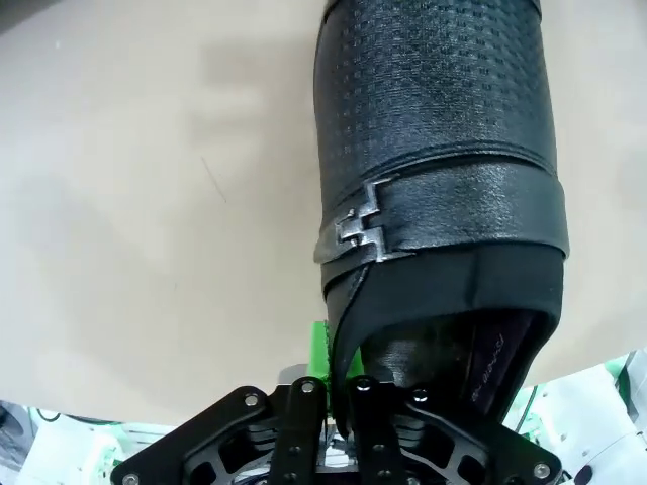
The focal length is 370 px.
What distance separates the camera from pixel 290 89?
0.15m

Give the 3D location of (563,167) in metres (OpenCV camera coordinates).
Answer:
(0.132, -0.042, 0.167)

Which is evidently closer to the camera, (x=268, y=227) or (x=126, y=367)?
(x=268, y=227)

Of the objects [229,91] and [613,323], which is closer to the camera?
[229,91]

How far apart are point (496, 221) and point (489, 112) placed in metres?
0.03

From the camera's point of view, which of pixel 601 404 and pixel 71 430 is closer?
pixel 601 404

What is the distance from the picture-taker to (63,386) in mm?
238

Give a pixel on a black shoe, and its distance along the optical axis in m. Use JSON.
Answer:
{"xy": [435, 152], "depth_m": 0.091}

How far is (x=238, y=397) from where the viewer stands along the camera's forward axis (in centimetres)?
10.3

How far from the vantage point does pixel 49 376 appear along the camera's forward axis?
234mm

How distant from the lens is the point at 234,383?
0.23m

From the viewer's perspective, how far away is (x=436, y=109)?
0.09 meters

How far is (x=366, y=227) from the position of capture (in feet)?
0.32

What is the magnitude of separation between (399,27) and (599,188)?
6.49 inches

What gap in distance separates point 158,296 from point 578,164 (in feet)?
0.83

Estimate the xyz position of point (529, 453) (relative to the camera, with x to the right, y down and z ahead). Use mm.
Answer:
(52, 52, 71)

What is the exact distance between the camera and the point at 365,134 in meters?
0.10

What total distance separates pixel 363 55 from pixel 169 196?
119 millimetres
